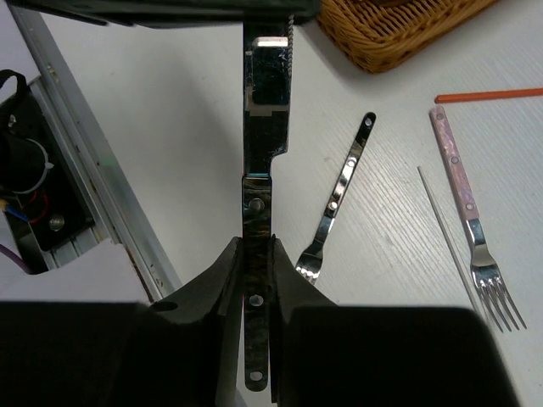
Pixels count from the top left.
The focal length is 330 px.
<question>What's the distance to point (175, 279) from the camera position? Reply in plain English.</question>
<answer>About 362 millimeters.</answer>
<question>What's the distance to point (430, 135) from the camera position? Reply in plain English.</question>
<answer>About 330 millimeters.</answer>
<question>What's the distance to point (165, 200) from the camera position? Reply in plain English.</question>
<answer>About 374 millimeters.</answer>
